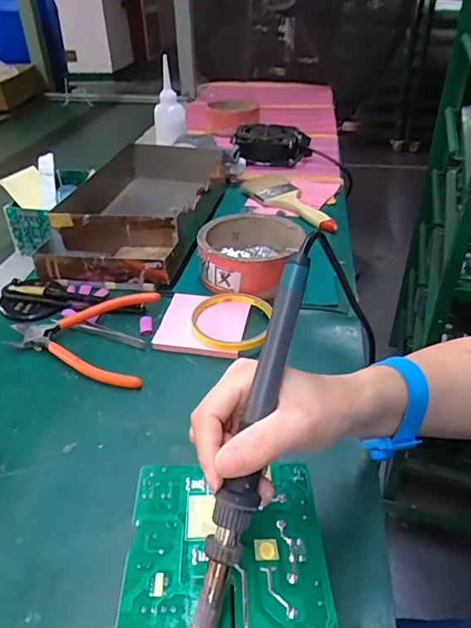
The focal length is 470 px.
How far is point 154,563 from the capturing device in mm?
271

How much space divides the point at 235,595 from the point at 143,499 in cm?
8.2

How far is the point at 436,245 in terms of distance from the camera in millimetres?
928

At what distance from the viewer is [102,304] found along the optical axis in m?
0.494

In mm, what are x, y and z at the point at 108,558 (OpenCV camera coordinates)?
(-81, 154, 299)

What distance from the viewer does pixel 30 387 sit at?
42.1 centimetres

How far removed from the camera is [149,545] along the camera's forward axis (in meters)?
0.280

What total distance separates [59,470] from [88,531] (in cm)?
5.8

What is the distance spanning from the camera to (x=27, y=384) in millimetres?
424

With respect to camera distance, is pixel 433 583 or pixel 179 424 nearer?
pixel 179 424

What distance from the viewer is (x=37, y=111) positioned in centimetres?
135.7

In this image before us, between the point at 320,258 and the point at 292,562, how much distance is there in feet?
1.318

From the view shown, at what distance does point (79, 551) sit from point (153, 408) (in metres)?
0.125

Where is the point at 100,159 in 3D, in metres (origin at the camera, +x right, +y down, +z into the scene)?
(-0.414, -0.476, 1.442)

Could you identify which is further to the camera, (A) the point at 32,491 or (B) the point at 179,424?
(B) the point at 179,424

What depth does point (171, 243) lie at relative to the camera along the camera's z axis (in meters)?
0.542

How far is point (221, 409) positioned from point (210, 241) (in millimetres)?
369

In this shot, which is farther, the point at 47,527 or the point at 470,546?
the point at 470,546

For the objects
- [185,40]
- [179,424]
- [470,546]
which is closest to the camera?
[179,424]

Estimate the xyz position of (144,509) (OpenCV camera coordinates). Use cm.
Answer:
(-5.7, 12.3, 29.7)

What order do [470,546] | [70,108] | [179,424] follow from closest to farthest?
[179,424]
[470,546]
[70,108]

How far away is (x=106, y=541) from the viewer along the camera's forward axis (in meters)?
0.307

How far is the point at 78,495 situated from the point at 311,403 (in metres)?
0.195
